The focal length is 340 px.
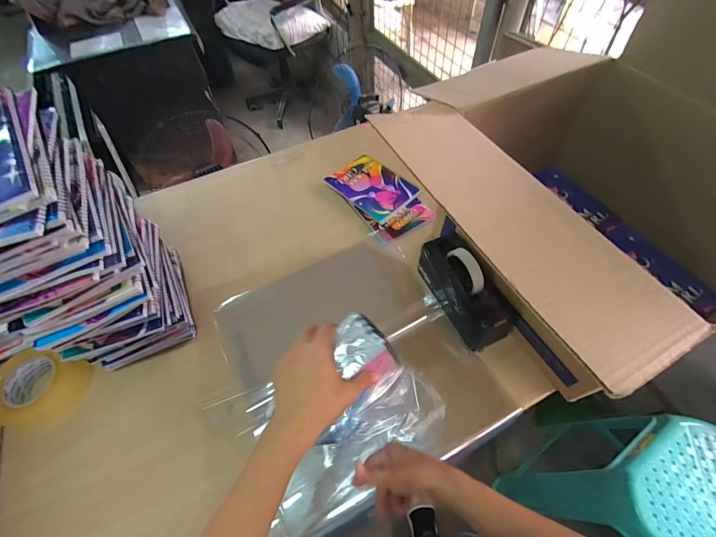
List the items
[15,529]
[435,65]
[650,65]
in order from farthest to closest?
[435,65] > [650,65] > [15,529]

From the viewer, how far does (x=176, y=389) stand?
1.931 ft

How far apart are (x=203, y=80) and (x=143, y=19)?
16.58 inches

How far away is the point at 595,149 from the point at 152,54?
228.3 cm

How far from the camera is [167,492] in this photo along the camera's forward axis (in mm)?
512

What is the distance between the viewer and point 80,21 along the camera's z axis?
1.975 m

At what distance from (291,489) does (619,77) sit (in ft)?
2.989

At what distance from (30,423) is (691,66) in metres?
1.215

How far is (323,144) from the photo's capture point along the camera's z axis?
3.084 ft

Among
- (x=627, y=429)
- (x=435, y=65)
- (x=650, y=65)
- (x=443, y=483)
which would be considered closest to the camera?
(x=443, y=483)

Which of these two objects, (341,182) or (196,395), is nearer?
(196,395)

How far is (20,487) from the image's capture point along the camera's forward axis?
1.714ft

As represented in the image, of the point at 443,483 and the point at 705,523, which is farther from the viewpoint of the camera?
the point at 705,523

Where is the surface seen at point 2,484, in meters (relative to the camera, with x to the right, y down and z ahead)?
(-0.561, 0.341, 0.532)

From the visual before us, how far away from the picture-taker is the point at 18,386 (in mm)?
600

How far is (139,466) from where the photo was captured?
0.526 m

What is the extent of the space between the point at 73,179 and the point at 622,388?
24.75 inches

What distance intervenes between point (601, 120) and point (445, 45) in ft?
3.183

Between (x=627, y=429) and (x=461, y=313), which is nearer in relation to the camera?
(x=461, y=313)

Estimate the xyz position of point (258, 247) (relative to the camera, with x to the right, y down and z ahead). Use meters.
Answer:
(-0.222, -0.048, 0.752)

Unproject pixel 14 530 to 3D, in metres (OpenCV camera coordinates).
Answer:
(-0.513, 0.391, 0.503)

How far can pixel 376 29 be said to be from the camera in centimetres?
188.5

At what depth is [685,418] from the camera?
2.723ft
